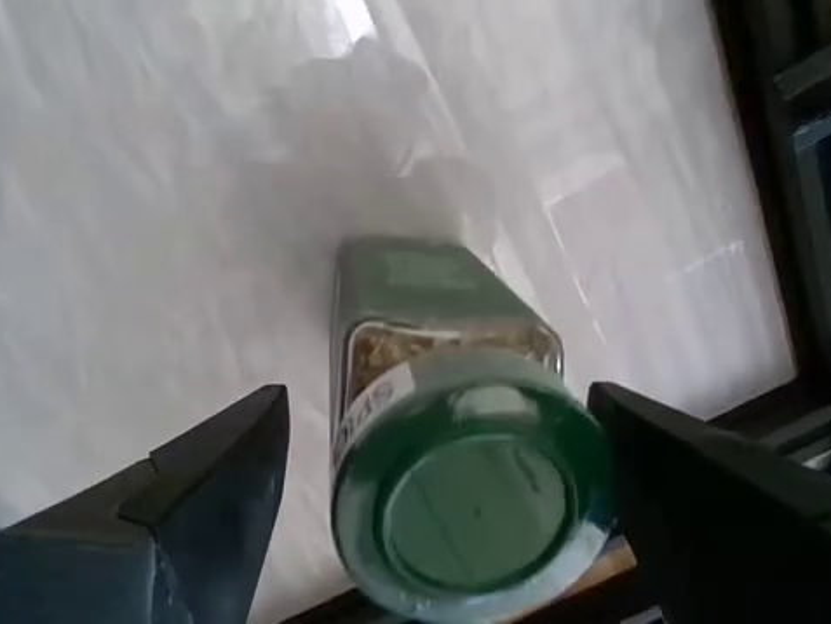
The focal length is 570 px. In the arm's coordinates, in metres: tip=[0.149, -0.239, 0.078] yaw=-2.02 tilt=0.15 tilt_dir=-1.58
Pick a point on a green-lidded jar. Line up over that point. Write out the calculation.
Green-lidded jar: pixel (462, 468)
Going straight down, the gripper lands at: (442, 408)
Offset right in the image ≈ -0.004 m
Offset up in the image ≈ 0.007 m (measured in the arm's xy plane; from this camera angle, the point appears below the landing spot)
Image right, in the arm's axes = (cos(yaw), sin(yaw)) = (cos(-2.02), sin(-2.02)) = (-0.434, -0.901)
Image up, in the arm's axes = (-sin(yaw), cos(yaw)) = (0.901, -0.434)
Move = offset right × image right + offset up × image up = -0.004 × (-0.434, -0.901) + 0.007 × (0.901, -0.434) = (0.008, 0.001) m
Goal = tip + move = (0.149, -0.239) + (0.008, 0.001) = (0.157, -0.238) m
Distance to move = √(0.008² + 0.001²) = 0.008 m
Lined up before moving (within 0.02 m)? 0.008 < 0.02, so yes
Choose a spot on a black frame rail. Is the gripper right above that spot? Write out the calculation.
Black frame rail: pixel (817, 67)
Going straight down, the gripper lands at: (442, 408)
Offset right in the image ≈ 0.116 m
Offset up in the image ≈ 0.069 m
Image right, in the arm's axes = (cos(yaw), sin(yaw)) = (cos(-2.02), sin(-2.02)) = (-0.434, -0.901)
Image up, in the arm's axes = (-sin(yaw), cos(yaw)) = (0.901, -0.434)
Move = offset right × image right + offset up × image up = 0.116 × (-0.434, -0.901) + 0.069 × (0.901, -0.434) = (0.012, -0.134) m
Goal = tip + move = (0.149, -0.239) + (0.012, -0.134) = (0.161, -0.373) m
Distance to move = √(0.012² + (-0.134)²) = 0.135 m
Lined up (within 0.02 m)? 0.135 ≥ 0.02, so no
